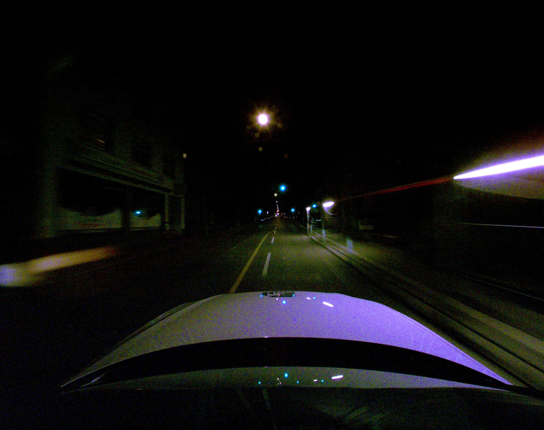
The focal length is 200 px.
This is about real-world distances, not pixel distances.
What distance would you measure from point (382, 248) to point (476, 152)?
73.7 feet

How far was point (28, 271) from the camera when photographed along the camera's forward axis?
6399 millimetres

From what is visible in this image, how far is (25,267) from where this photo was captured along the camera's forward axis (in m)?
6.62

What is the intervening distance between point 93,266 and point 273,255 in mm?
6076

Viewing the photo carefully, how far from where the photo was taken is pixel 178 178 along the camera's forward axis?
54.7ft

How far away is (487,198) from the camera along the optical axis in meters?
16.4

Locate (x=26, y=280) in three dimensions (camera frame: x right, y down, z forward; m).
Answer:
(-6.63, 1.74, 5.42)

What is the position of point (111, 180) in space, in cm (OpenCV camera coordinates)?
(-802, -163, 993)

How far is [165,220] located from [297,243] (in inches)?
384

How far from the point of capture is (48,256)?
7114mm

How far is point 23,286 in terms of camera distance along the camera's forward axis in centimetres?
493

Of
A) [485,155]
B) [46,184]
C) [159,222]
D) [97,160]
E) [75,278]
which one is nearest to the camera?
[75,278]

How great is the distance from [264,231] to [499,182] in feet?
65.0

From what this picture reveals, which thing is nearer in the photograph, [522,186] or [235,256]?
[235,256]

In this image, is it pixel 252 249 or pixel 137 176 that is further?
pixel 137 176

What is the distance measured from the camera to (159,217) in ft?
46.2

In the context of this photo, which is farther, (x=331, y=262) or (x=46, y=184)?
(x=46, y=184)

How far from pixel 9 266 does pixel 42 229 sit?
1590 mm

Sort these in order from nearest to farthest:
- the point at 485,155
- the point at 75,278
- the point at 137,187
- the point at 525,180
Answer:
the point at 75,278, the point at 137,187, the point at 525,180, the point at 485,155

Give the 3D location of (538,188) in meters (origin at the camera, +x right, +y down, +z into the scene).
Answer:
(20.82, -1.95, 16.14)

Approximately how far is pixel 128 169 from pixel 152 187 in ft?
7.74

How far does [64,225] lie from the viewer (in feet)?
25.7

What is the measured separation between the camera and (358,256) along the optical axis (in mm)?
7036
